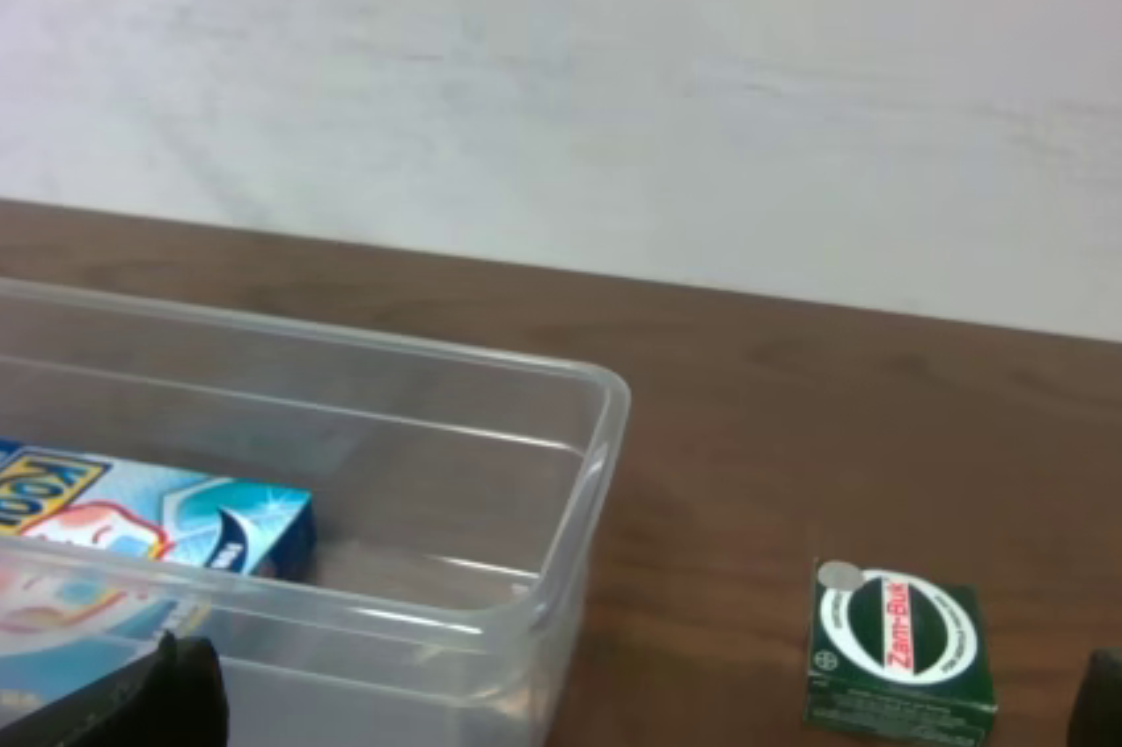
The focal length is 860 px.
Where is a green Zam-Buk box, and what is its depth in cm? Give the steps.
Pixel: (898, 666)
Opposite edges: (811, 641), (987, 673)
Size in pixels = √((987 − 811)² + (673 − 641)²) = 179 px
True size ≈ 6.0 cm
Distance from the camera = focal length × true size / size in pixels = 860 × 6.0 / 179 = 28.8 cm
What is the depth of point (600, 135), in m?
0.57
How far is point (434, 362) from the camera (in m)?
0.31
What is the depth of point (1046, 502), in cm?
42.6
